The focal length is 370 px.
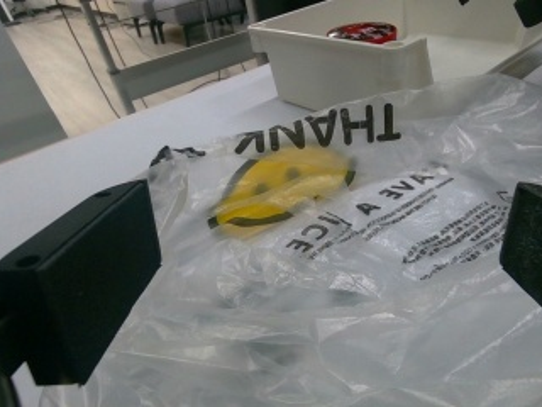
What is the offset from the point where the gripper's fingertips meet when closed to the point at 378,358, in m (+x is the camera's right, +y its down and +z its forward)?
(0.028, 0.067, 0.049)

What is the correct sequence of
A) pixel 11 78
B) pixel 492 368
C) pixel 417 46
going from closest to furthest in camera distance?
pixel 492 368 < pixel 417 46 < pixel 11 78

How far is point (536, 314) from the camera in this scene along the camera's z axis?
0.523 feet

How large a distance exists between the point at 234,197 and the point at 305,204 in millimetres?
50

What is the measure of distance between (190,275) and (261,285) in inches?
1.81

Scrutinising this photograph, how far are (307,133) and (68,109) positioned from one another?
2.43 metres

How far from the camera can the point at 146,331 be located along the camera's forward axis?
0.20 m

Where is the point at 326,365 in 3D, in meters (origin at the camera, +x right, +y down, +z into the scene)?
(0.025, 0.072, 0.162)

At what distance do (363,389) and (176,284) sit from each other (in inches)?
4.72

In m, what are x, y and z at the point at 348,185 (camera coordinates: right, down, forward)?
(0.057, -0.013, 0.266)

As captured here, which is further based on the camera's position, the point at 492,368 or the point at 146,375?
the point at 146,375

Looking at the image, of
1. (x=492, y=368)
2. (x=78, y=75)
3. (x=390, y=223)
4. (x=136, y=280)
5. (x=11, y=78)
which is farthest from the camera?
(x=78, y=75)

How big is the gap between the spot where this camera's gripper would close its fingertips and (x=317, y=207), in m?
0.14

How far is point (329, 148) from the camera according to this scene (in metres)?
0.26

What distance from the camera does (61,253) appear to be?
0.218 ft

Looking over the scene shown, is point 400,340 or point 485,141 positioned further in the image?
point 485,141

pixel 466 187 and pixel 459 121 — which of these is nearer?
pixel 466 187

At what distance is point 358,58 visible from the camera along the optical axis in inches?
11.60

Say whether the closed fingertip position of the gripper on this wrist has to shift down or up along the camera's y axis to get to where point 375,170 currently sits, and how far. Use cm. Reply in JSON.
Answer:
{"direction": "up", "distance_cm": 2.7}

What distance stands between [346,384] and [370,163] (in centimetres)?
16.6

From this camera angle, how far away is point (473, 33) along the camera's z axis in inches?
18.02

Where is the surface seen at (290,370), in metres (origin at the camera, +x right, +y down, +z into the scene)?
(0.009, 0.074, 0.163)

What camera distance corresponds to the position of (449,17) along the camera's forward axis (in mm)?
472

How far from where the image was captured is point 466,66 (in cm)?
41.3

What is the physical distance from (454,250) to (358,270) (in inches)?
2.27

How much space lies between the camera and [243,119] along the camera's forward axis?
40.8 cm

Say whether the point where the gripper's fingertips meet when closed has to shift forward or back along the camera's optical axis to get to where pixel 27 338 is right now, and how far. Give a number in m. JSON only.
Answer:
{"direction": "back", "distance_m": 0.044}
